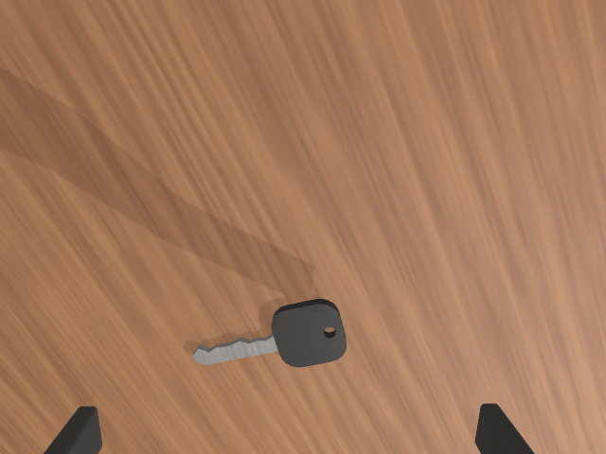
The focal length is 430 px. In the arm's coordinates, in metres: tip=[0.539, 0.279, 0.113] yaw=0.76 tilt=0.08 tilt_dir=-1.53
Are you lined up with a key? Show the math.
Key: pixel (289, 338)
Going straight down, the gripper lands at: (297, 342)
Gap right in the image ≈ -0.003 m
Gap up in the image ≈ 0.001 m
Image right, in the arm's axes = (cos(yaw), sin(yaw)) = (cos(0.76), sin(0.76)) = (0.725, 0.689)
Image up, in the arm's axes = (-sin(yaw), cos(yaw)) = (-0.689, 0.725)
Move = gap right · image right + gap up · image up = -0.003 · (0.725, 0.689) + 0.001 · (-0.689, 0.725) = (-0.003, -0.001) m
Target = tip + move = (0.539, 0.279) + (-0.003, -0.001) = (0.536, 0.278) m
Length of the move = √((-0.003)² + (-0.001)²) = 0.003 m
Lined up (within 0.02 m)? 0.003 < 0.02, so yes
